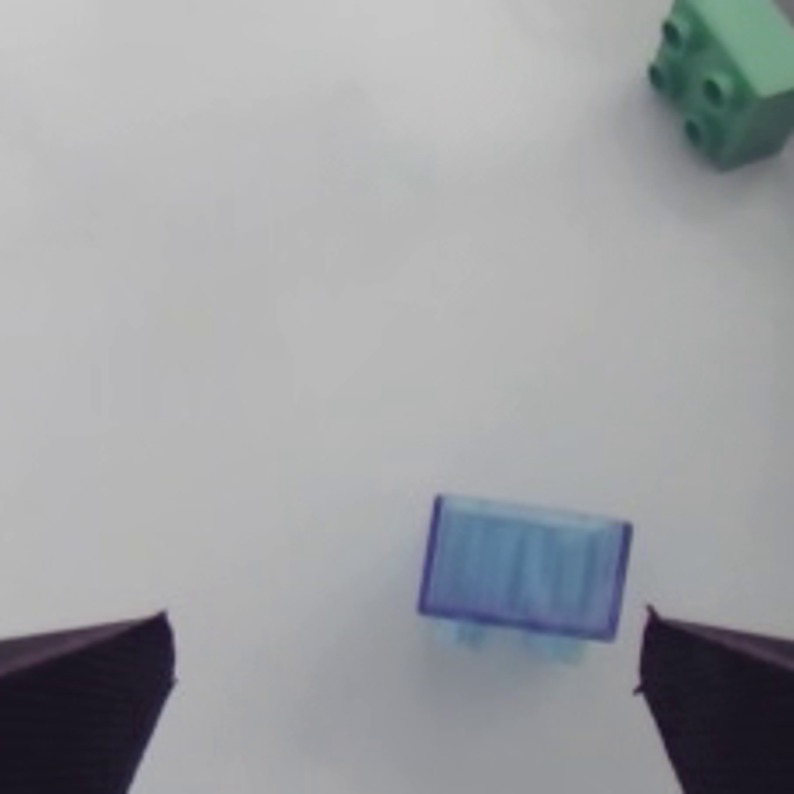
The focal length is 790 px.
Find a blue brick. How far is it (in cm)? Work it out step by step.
Pixel: (533, 571)
Endpoints: (426, 564), (623, 593)
Apparent size = √((623 - 426)² + (593 - 564)²) = 199 px
Real size ≈ 3.1 cm
Depth = focal length × real size / apparent size = 790 × 3.1 / 199 = 12.3 cm
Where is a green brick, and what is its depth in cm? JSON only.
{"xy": [736, 64], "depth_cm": 13.4}
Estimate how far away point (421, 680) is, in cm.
14.7
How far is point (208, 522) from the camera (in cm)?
15.5
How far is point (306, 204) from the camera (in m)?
0.167
